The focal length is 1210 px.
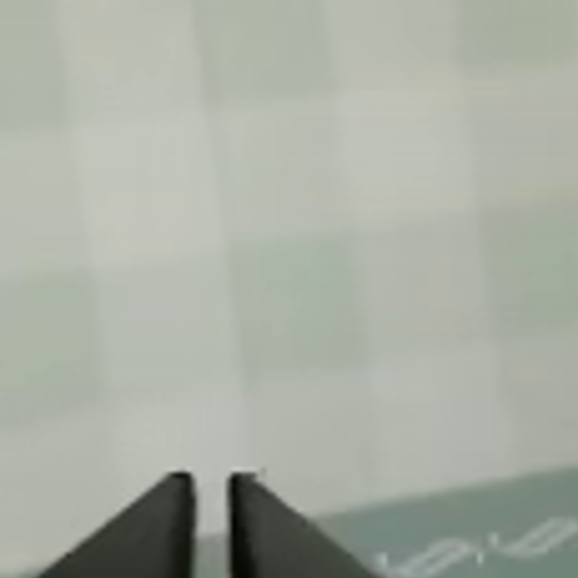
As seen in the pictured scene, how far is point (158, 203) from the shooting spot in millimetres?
350

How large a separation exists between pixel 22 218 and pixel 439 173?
12.4 centimetres

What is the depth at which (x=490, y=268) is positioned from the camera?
14.45 inches

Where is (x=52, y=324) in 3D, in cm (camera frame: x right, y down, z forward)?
(-6.7, 1.0, 34.3)

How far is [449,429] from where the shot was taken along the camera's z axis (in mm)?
363

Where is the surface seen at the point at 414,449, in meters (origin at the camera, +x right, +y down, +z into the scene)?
(0.037, 0.048, 0.361)

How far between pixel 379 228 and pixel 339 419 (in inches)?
2.28

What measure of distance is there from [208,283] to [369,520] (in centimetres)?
8.5

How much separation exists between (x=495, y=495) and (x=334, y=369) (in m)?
0.062

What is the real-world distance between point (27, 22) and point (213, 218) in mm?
77

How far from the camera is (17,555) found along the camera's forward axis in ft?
1.106

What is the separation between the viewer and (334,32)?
36.1cm

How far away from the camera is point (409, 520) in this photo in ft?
1.178

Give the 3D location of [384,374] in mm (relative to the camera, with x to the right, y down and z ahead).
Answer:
(28, 25, 360)

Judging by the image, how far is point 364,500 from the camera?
1.171 feet

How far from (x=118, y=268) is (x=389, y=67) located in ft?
0.330

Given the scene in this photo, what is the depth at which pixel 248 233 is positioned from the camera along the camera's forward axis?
1.162 ft

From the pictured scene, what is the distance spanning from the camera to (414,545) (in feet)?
1.177
